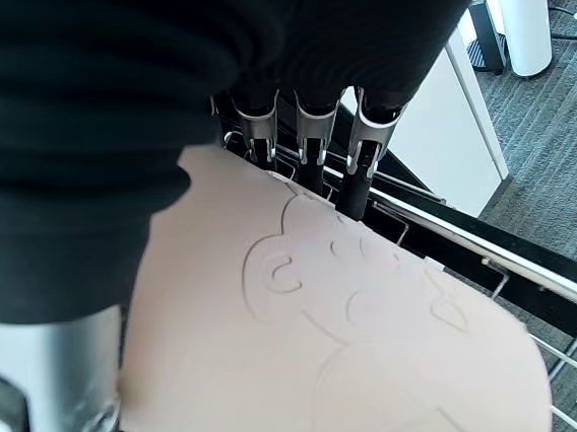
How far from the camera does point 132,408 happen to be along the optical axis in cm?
7.8

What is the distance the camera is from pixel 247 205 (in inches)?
3.71

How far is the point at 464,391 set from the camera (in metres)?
0.090

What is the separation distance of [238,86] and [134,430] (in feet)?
0.311

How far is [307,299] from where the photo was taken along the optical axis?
0.090 meters

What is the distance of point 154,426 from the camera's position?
0.261 ft

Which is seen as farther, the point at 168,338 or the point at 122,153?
the point at 168,338

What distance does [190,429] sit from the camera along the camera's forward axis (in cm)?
8.1

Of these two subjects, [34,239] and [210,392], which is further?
[210,392]

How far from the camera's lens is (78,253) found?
54 millimetres

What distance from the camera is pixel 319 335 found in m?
0.087

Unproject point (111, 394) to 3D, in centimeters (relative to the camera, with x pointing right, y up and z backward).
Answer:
(-3.9, -4.0, -6.9)

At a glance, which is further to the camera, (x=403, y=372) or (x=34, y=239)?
(x=403, y=372)

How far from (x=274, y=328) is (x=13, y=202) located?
6.2cm

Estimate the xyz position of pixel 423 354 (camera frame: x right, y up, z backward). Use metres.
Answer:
(0.040, -0.041, -0.093)

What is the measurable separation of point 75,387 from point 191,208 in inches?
1.81

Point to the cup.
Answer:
[331,349]

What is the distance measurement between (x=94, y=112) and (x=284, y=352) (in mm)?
69
